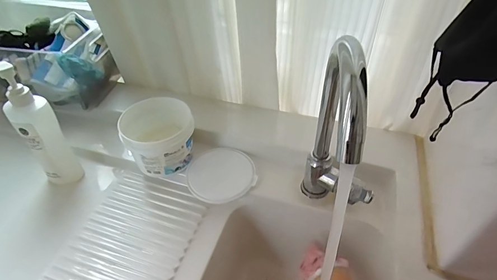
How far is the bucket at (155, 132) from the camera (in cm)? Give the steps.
Edges: (155, 97), (155, 176)
Real size ~ 14.7 cm
Size in the image = 176 - 97 = 79 px
Focal length ~ 310 px
Distance from the camera = focal length * real size / size in the image = 310 * 14.7 / 79 = 57.7 cm
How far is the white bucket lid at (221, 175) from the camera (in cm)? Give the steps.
Edges: (186, 175), (257, 175)
Real size ~ 13.3 cm
Size in the image = 257 - 186 = 71 px
Distance from the camera = focal length * real size / size in the image = 310 * 13.3 / 71 = 58.1 cm
